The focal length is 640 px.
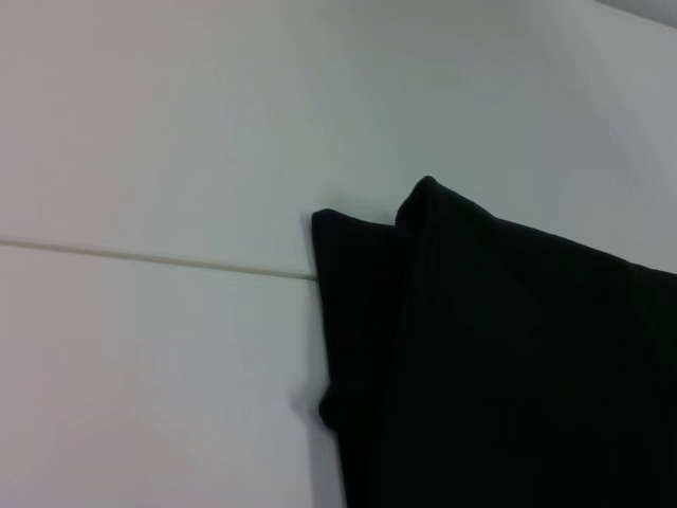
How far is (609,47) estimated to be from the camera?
2.431ft

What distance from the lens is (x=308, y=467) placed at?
0.24 metres

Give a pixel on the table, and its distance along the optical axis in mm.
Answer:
(149,127), 352 mm

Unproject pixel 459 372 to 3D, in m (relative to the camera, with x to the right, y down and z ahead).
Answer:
(0.057, 0.051, 0.289)

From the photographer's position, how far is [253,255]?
1.019 feet

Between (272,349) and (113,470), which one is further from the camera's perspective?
(272,349)

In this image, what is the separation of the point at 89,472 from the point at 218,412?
50 mm

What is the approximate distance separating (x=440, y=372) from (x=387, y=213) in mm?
116

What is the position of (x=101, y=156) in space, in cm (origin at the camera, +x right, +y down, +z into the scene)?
(-11.5, -5.1, 32.3)

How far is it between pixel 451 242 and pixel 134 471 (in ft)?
0.67

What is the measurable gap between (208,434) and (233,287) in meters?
0.07

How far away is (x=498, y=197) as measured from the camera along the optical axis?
0.42m

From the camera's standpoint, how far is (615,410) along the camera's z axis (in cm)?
31.1

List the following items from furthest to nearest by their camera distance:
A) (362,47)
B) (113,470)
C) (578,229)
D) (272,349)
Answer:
(362,47)
(578,229)
(272,349)
(113,470)

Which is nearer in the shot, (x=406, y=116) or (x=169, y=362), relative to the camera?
(x=169, y=362)

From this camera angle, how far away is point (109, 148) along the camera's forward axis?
0.33m

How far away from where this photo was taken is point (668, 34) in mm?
872

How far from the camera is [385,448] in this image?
0.25 m
